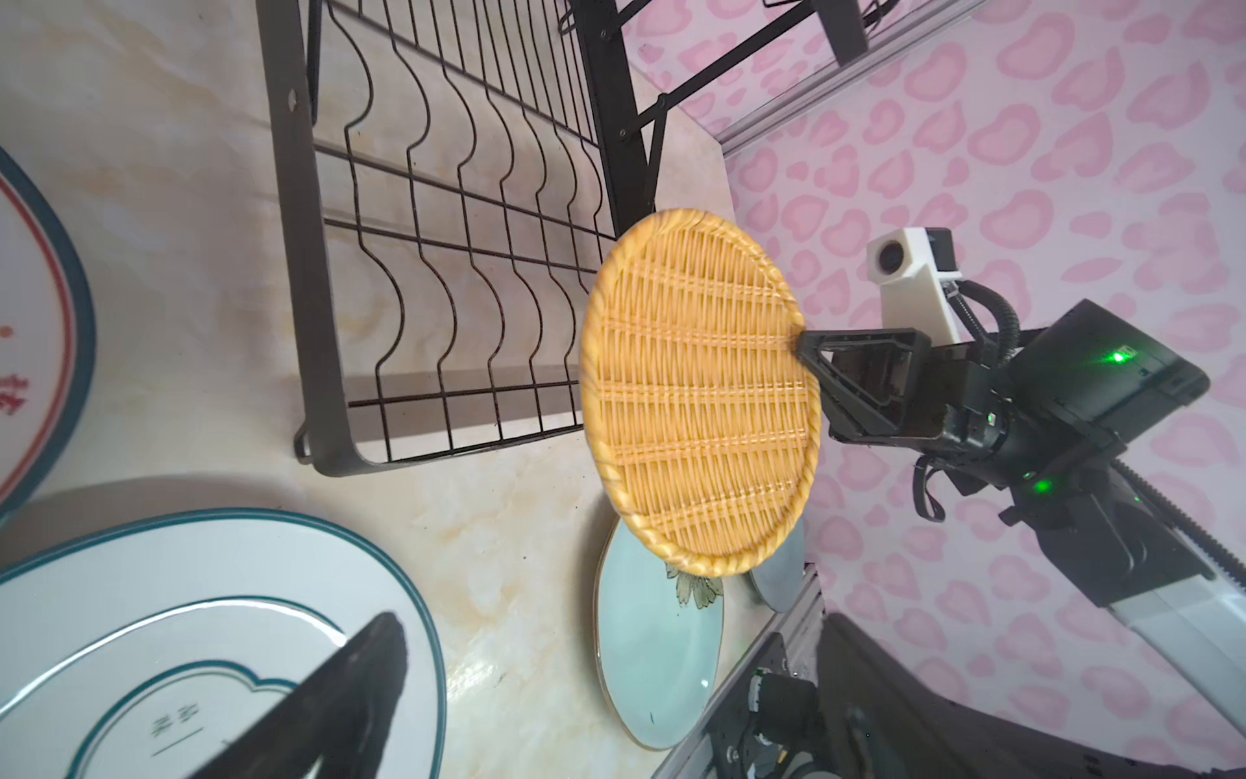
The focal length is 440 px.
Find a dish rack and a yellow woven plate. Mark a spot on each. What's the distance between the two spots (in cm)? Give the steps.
Dish rack: at (469, 169), depth ≈ 32.9 cm
Yellow woven plate: at (703, 401), depth ≈ 23.8 cm
Gap across the image ≈ 22.5 cm
Depth gap = 32.9 − 23.8 = 9.1 cm
Distance = √(gap across the image² + depth gap²) = √(22.5² + 9.1²) = 24.3 cm
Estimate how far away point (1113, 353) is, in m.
0.255
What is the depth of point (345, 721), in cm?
7.4
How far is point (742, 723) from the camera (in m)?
0.466
